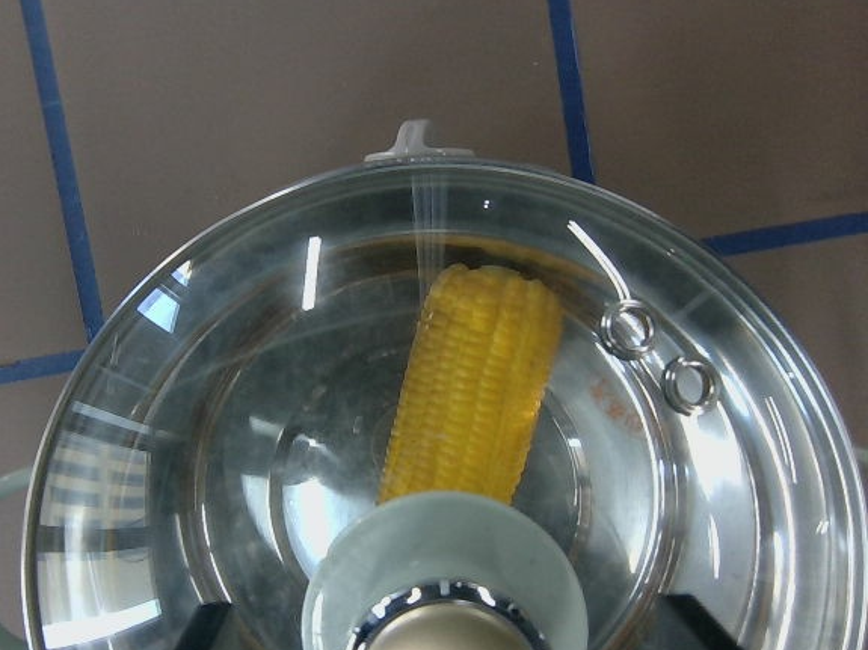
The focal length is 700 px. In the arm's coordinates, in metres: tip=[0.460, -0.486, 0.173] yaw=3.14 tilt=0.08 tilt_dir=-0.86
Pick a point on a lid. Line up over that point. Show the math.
Lid: pixel (219, 435)
Going straight down, the gripper lands at: (441, 613)
Error right in the image ≈ -0.080 m
Error up in the image ≈ 0.028 m
Image right, in the arm's axes = (cos(yaw), sin(yaw)) = (cos(3.14), sin(3.14)) = (-1.000, 0.002)
Image up, in the arm's axes = (-sin(yaw), cos(yaw)) = (-0.002, -1.000)
Move = error right × image right + error up × image up = -0.080 × (-1.000, 0.002) + 0.028 × (-0.002, -1.000) = (0.080, -0.028) m
New position = tip + move = (0.460, -0.486) + (0.080, -0.028) = (0.540, -0.514) m
Length of the move = √(0.080² + (-0.028)²) = 0.085 m
Lined up before the move (within 0.02 m)? 0.085 ≥ 0.02, so no
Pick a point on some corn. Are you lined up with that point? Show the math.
Corn: pixel (491, 325)
Going straight down, the gripper lands at: (441, 613)
Error right in the image ≈ 0.019 m
Error up in the image ≈ 0.066 m
Image right, in the arm's axes = (cos(yaw), sin(yaw)) = (cos(3.14), sin(3.14)) = (-1.000, 0.002)
Image up, in the arm's axes = (-sin(yaw), cos(yaw)) = (-0.002, -1.000)
Move = error right × image right + error up × image up = 0.019 × (-1.000, 0.002) + 0.066 × (-0.002, -1.000) = (-0.019, -0.066) m
New position = tip + move = (0.460, -0.486) + (-0.019, -0.066) = (0.441, -0.552) m
Length of the move = √((-0.019)² + (-0.066)²) = 0.069 m
Lined up (within 0.02 m)? 0.069 ≥ 0.02, so no
